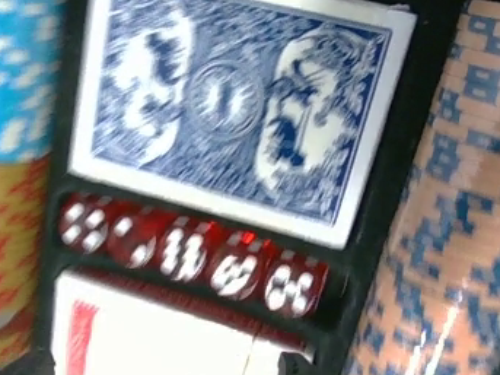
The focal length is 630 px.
is the red die at <293, 272> over 4 cm wide
(a) Yes (b) No
-> b
distance from camera to the red die at <293, 272>?
(a) 19.4 cm (b) 40.2 cm
-> a
